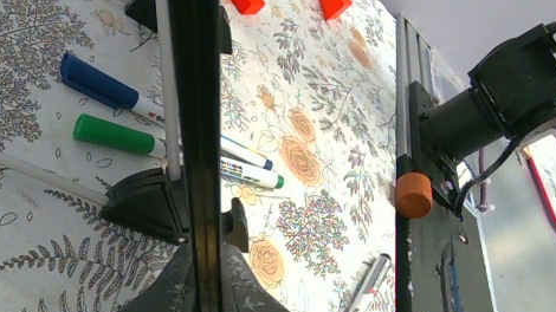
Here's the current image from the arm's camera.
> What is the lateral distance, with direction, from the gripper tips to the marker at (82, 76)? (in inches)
left: 2.5
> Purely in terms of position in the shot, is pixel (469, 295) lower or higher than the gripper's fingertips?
lower
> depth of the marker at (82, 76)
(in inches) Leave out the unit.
9.9
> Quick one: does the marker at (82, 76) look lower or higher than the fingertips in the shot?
higher
